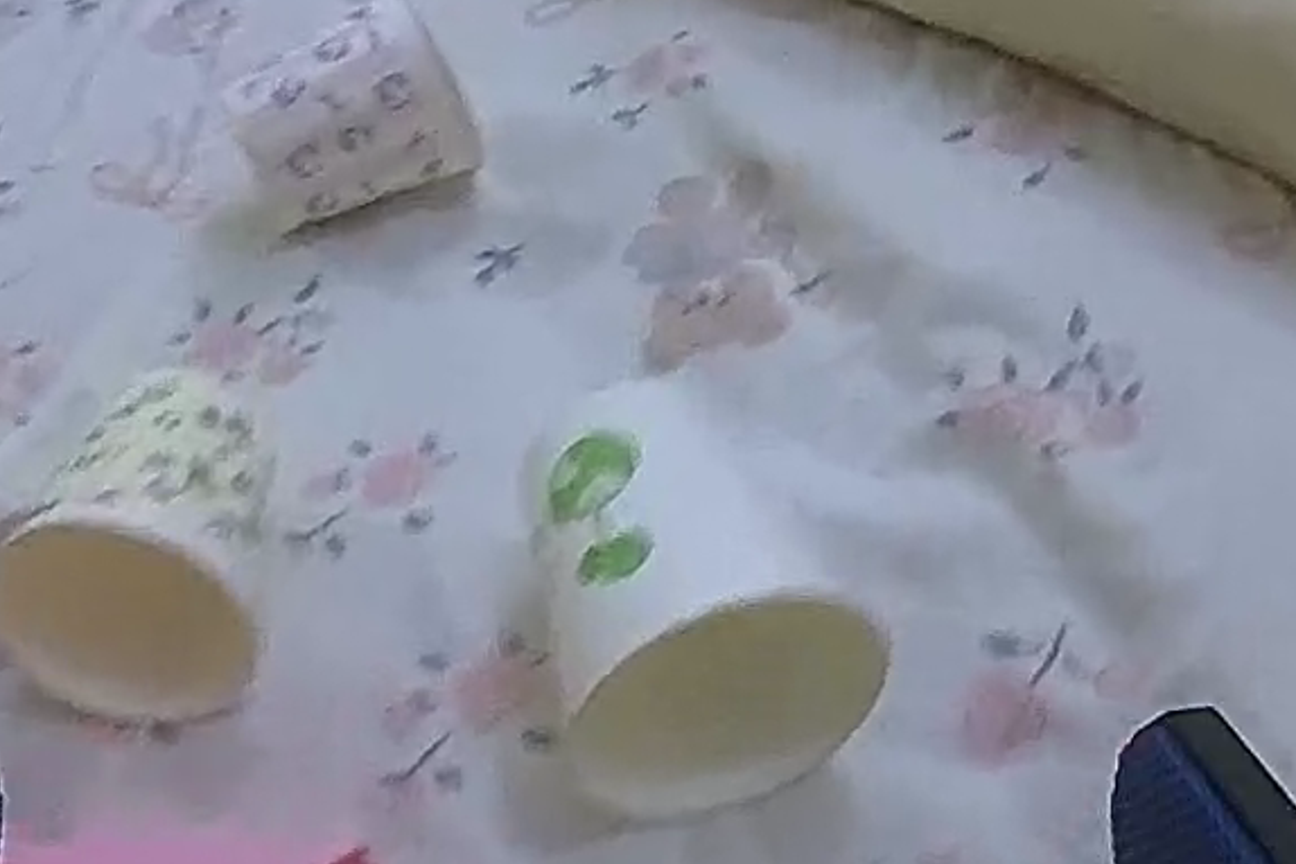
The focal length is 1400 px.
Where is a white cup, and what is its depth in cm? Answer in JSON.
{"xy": [716, 671], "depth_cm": 27.2}
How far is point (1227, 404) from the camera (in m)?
0.323
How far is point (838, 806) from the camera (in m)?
0.293
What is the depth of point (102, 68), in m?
0.556
